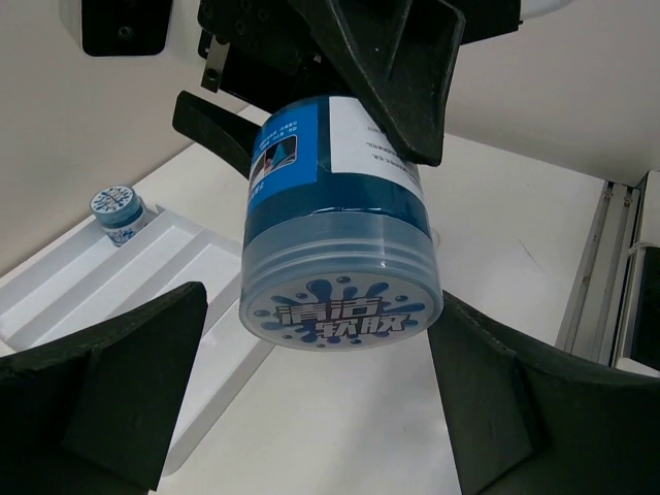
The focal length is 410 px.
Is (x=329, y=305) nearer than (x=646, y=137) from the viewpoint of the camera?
Yes

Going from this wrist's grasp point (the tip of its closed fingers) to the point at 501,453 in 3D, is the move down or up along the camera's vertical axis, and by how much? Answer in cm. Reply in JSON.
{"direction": "down", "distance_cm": 2.6}

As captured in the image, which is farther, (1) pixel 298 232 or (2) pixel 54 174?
(2) pixel 54 174

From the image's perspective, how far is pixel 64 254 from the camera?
585 mm

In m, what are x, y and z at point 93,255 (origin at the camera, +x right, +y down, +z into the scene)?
(-0.353, 0.006, 0.599)

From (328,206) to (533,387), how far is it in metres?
0.066

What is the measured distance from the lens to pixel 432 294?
117mm

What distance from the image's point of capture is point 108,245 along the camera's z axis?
2.004 ft

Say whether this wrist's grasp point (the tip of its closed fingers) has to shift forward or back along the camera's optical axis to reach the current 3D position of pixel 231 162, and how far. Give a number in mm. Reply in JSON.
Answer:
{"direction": "forward", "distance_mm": 59}

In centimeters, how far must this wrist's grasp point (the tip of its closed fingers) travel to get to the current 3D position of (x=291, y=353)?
35.2

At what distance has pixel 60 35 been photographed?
52.6 centimetres

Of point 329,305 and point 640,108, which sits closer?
point 329,305

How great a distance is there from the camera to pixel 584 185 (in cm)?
66.9

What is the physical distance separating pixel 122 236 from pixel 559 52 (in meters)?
0.731

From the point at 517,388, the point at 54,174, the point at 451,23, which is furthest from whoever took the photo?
the point at 54,174

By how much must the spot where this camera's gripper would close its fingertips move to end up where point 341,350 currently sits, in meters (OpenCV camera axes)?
(0.010, 0.020, 0.001)

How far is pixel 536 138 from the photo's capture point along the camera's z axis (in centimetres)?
74.4

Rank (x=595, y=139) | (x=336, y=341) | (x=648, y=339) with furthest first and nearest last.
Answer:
1. (x=595, y=139)
2. (x=648, y=339)
3. (x=336, y=341)

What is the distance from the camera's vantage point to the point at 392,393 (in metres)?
0.447

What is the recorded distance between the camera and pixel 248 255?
4.82 inches

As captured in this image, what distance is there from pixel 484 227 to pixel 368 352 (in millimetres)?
277

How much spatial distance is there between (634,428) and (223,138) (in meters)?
0.194

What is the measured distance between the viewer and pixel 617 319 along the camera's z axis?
1.672 ft

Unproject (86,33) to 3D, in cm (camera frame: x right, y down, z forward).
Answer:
(-11.0, -9.8, 18.0)

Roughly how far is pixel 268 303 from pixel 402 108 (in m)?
0.079

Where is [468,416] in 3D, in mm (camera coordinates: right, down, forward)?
(36, 43, 105)

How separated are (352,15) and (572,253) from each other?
0.548m
